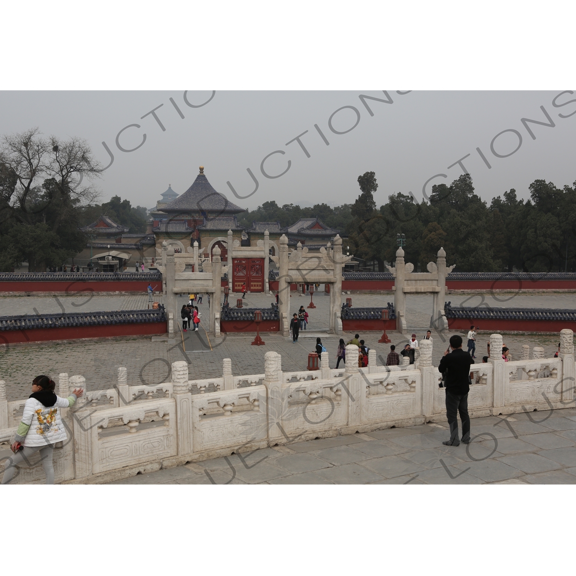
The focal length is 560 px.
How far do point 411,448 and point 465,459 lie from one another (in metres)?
0.70

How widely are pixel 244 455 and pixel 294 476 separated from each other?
90cm

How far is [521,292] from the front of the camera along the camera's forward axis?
1391 inches

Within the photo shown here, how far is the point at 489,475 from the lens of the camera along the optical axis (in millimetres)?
6147

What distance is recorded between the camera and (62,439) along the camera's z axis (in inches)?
218

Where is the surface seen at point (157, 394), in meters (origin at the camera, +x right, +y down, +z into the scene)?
(-2.31, 1.89, 9.89)

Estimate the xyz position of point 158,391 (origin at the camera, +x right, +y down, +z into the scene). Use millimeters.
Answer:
(-2369, 1899, 10216)

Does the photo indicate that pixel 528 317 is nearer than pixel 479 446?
No

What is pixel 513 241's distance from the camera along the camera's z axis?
137 feet

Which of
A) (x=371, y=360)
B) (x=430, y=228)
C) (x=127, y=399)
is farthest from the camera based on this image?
(x=430, y=228)

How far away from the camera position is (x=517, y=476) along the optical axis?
6164 millimetres

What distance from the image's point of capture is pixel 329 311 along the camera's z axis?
28.7 meters

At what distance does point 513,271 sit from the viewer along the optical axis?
47726 millimetres

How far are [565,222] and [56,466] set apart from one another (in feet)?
128

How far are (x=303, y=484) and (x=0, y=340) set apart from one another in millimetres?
16004

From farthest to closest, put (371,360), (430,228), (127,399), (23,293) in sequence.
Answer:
(430,228), (23,293), (371,360), (127,399)

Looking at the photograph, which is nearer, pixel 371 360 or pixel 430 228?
pixel 371 360

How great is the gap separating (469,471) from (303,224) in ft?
193

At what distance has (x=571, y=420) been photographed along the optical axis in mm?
8470

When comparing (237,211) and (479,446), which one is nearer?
(479,446)

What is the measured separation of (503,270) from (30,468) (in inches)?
1829

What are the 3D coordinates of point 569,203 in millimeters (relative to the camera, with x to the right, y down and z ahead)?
(18938, -5677, 37658)

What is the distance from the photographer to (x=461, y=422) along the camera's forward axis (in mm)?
8062
